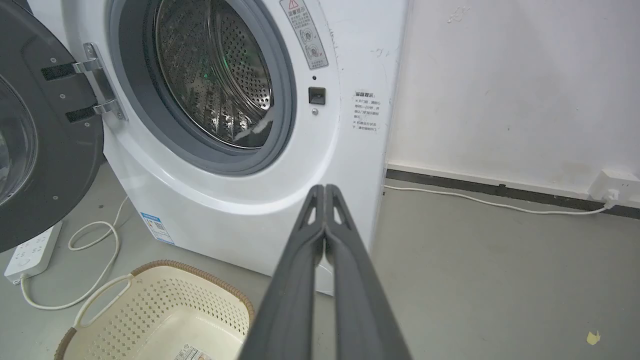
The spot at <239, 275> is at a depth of 64 centimeters.
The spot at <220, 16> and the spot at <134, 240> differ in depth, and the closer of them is the spot at <220, 16>.
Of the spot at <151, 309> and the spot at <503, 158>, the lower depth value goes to the spot at <151, 309>.
